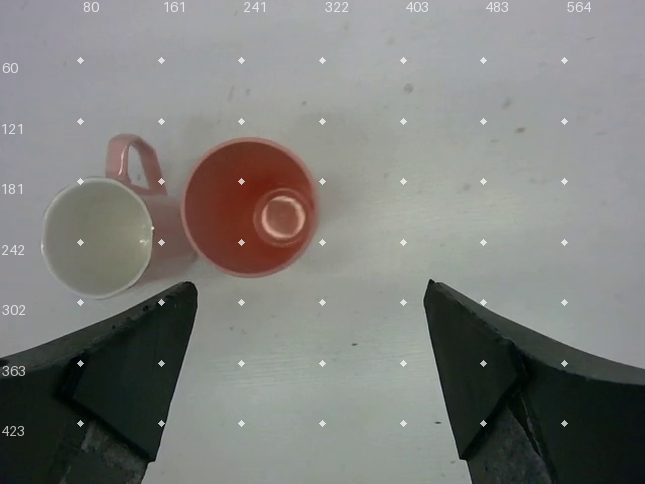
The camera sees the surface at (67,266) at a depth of 27.7 centimeters.
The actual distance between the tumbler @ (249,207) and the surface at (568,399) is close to 31.6 centimeters.
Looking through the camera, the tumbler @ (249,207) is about 35.7 centimeters away.
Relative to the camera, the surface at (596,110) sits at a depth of 35.5 centimeters.
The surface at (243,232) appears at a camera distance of 33.8 centimeters.
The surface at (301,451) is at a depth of 37.5 centimeters.
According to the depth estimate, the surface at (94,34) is 38.5 centimeters from the camera.
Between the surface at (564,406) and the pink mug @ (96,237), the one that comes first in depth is the surface at (564,406).
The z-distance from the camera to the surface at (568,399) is 6.9 centimeters.
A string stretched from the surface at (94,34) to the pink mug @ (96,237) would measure 23.2 centimeters.
